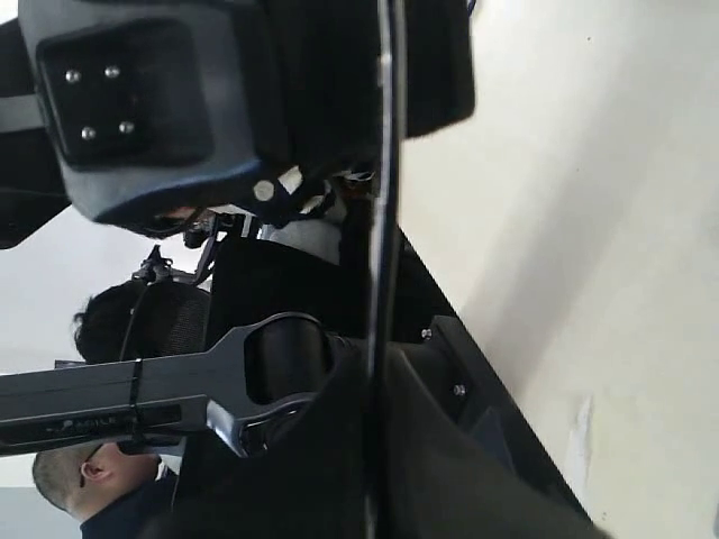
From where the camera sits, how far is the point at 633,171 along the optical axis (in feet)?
1.095

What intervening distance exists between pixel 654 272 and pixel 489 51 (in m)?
0.300

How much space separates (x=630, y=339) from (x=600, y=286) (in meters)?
0.039

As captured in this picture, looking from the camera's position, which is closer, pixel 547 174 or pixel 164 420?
pixel 164 420

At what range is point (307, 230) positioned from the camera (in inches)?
47.70

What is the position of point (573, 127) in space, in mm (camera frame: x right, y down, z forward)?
(151, -84, 392)

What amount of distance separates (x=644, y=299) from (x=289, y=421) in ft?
0.772

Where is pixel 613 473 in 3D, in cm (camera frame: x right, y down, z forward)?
(14.2, 12.6, 31.1)

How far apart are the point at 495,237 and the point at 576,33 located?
164mm

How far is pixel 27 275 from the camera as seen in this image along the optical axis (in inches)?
116.00

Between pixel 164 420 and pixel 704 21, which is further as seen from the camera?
pixel 164 420

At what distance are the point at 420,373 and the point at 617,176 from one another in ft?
0.663

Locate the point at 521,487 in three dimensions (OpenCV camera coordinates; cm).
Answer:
(2.0, 2.9, 6.7)

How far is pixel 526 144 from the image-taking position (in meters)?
0.441

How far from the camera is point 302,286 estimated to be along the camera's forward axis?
3.480 ft

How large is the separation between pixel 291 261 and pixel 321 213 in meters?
0.221

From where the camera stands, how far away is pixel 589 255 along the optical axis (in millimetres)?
356

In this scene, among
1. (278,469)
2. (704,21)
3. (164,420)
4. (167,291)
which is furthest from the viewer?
(167,291)

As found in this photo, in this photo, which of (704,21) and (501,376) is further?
(501,376)

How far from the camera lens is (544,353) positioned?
38.2 cm

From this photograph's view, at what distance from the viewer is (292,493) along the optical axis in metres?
0.063

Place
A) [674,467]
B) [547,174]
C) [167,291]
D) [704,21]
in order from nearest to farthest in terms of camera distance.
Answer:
1. [674,467]
2. [704,21]
3. [547,174]
4. [167,291]

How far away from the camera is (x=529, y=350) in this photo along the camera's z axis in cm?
39.6
